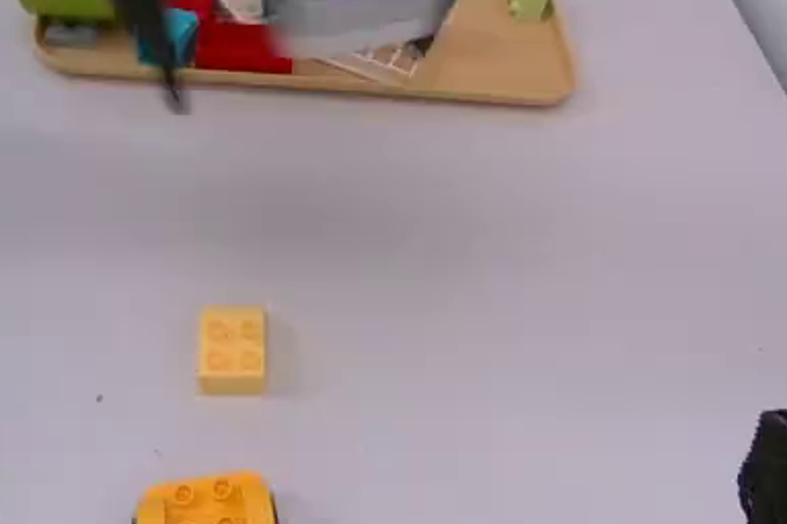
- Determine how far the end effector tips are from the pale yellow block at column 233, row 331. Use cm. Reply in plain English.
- The gap between the jaw tips and the pale yellow block at column 233, row 331 is about 31.6 cm.
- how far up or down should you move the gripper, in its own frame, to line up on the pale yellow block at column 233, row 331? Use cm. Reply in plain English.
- The gripper's vertical error to the pale yellow block at column 233, row 331, expressed in its own frame, is 17.6 cm down.
